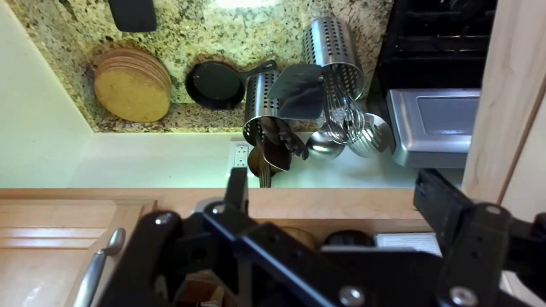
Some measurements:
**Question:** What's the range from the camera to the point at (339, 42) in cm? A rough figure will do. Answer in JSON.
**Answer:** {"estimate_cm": 64}

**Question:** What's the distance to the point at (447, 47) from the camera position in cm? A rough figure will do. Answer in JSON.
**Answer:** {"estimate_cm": 76}

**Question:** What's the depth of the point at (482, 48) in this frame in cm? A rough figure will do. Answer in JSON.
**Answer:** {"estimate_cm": 75}

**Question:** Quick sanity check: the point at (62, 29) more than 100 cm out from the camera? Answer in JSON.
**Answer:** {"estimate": false}

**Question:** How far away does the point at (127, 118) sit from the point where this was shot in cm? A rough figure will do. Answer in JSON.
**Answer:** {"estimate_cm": 88}

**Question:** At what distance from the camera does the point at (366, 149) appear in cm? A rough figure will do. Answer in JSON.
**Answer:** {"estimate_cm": 68}

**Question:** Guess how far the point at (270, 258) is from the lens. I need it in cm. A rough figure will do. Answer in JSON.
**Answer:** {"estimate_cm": 8}

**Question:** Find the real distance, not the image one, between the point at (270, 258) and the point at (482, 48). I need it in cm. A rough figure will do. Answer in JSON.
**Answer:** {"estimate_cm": 88}

